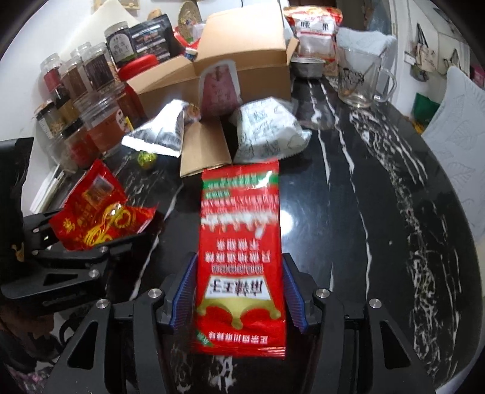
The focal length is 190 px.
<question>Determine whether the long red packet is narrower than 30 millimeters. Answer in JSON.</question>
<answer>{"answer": false}</answer>
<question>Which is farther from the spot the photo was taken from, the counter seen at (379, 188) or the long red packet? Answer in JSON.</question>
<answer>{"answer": "counter"}</answer>
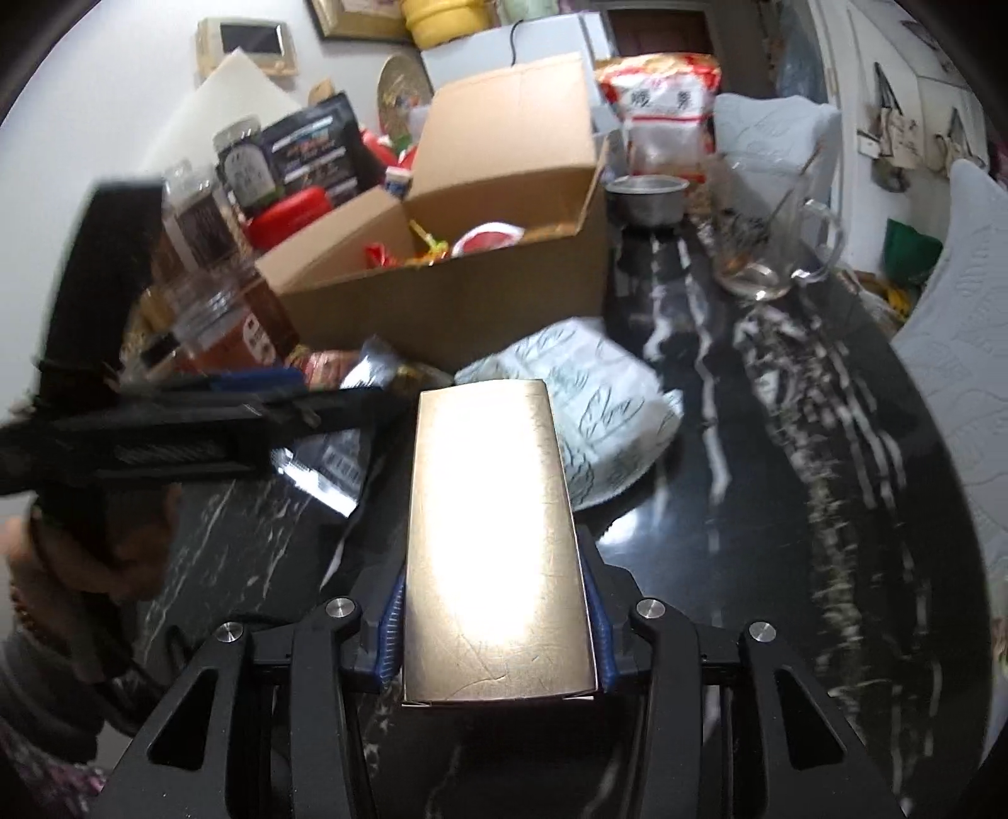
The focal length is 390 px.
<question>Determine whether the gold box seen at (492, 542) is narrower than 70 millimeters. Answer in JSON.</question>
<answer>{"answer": true}</answer>
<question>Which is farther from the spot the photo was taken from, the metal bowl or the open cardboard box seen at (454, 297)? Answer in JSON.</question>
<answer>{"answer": "metal bowl"}</answer>
